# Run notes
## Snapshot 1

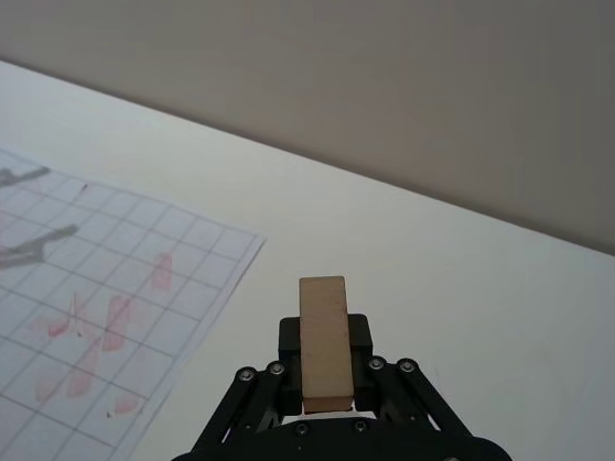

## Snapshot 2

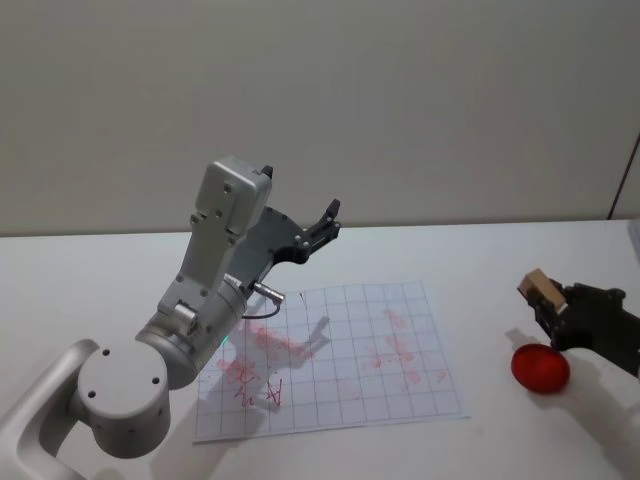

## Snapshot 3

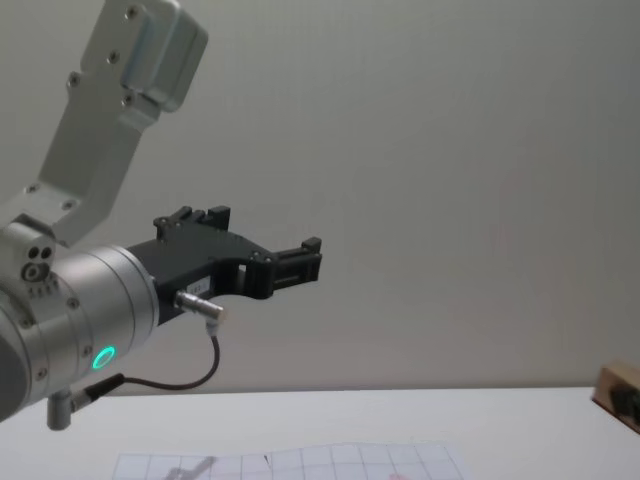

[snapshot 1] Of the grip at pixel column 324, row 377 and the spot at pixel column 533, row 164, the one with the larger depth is the spot at pixel column 533, row 164.
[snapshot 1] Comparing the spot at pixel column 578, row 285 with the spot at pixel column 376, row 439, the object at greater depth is the spot at pixel column 578, row 285.
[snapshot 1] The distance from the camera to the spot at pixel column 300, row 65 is 37cm.
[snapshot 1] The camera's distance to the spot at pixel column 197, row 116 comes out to 45cm.
